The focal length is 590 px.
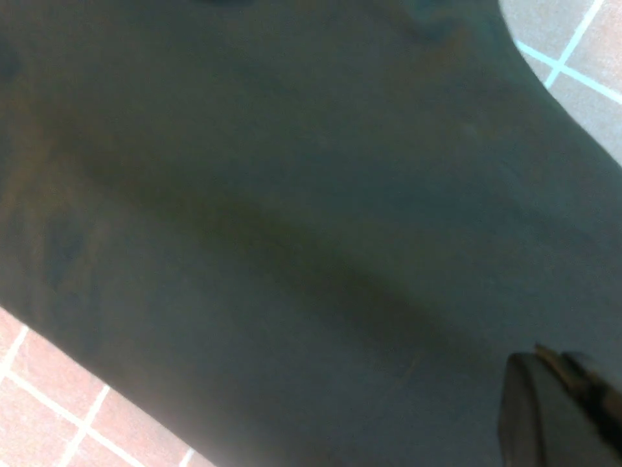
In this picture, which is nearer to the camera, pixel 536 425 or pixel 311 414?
pixel 536 425

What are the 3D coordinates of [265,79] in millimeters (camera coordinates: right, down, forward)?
(-19, -66, 255)

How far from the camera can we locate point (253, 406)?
9.78 inches

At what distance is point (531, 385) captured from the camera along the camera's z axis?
3.71 inches

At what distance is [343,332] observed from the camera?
24.3 cm

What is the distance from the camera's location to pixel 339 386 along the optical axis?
9.54 inches

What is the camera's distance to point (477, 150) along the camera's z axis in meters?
0.237

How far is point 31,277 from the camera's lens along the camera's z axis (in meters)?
0.268

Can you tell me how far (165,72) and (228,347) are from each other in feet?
0.399

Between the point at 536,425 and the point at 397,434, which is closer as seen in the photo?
the point at 536,425

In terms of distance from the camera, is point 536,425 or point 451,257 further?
point 451,257

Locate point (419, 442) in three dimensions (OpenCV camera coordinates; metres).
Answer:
(0.044, 0.085, 0.236)

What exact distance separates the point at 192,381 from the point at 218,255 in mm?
56

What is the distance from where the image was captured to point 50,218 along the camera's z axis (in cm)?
26.3

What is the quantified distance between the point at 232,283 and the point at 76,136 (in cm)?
9.5

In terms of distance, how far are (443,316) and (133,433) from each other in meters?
0.151

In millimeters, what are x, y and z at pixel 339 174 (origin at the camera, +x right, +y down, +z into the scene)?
(12, -25, 247)

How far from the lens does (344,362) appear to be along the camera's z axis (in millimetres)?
242

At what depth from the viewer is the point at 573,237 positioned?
9.00 inches

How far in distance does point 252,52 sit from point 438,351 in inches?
5.84

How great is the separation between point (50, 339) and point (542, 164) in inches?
9.00
